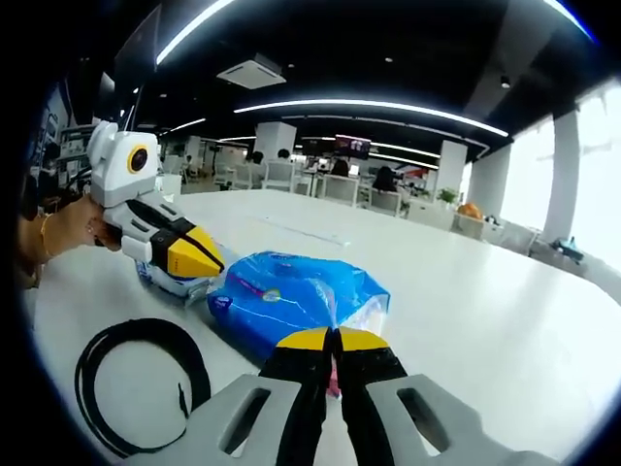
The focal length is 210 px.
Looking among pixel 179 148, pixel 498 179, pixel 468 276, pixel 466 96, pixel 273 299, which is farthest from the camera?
pixel 179 148

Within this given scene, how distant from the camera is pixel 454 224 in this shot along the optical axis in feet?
8.860

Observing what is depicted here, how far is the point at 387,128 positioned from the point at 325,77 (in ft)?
7.602

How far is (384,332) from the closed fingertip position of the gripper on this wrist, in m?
0.091

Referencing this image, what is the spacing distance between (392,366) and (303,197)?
1.057 meters

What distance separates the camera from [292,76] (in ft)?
9.351

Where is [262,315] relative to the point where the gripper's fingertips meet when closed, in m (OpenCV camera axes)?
(-0.064, 0.006, 0.019)

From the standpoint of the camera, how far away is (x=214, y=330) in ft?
0.495

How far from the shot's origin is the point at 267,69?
2.364m

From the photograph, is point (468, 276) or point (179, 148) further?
point (179, 148)

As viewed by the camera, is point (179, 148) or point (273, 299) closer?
point (273, 299)

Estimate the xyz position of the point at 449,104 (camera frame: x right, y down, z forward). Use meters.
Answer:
(2.193, -2.422, 2.736)

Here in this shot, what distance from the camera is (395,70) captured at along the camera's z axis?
2.284 m

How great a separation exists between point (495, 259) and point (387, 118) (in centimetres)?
466.3

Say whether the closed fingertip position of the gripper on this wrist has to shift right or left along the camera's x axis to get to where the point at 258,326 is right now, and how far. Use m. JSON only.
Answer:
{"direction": "left", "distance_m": 0.066}

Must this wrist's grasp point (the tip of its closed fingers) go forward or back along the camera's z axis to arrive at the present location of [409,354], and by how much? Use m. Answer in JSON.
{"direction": "forward", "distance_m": 0.034}

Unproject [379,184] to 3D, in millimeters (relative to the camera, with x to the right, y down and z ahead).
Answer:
(712, -736, 2840)

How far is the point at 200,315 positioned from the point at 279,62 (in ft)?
12.370

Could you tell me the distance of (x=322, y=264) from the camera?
0.627 feet

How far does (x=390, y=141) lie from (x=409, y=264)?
5.073 meters

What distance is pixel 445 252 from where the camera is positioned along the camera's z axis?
1.700 feet

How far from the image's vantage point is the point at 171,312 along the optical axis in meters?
0.150

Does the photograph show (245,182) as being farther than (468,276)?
Yes

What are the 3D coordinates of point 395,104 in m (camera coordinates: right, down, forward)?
(1.263, -2.558, 3.265)

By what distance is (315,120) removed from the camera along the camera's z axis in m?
4.687

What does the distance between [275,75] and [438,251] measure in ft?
11.901

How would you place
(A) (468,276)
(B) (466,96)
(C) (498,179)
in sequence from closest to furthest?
1. (A) (468,276)
2. (B) (466,96)
3. (C) (498,179)
